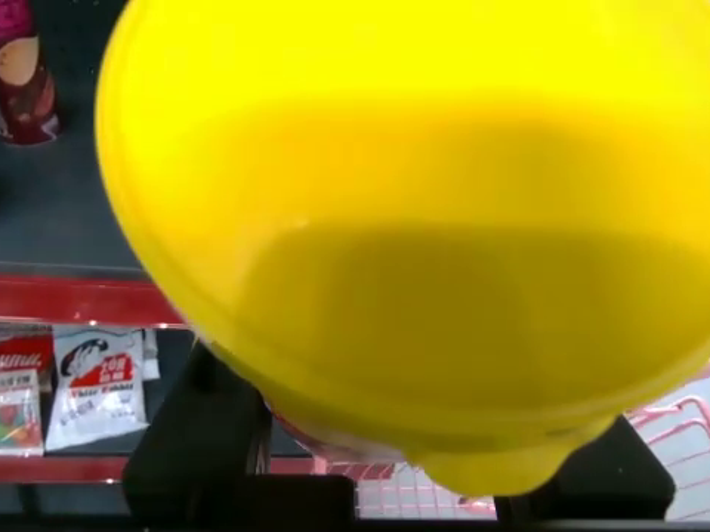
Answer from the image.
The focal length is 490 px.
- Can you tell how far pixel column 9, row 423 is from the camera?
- 65.0 cm.
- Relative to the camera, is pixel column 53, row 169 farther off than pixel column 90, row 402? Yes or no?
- No.
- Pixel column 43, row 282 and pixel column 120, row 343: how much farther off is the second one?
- 36.2 cm.
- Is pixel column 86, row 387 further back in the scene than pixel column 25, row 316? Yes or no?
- Yes.
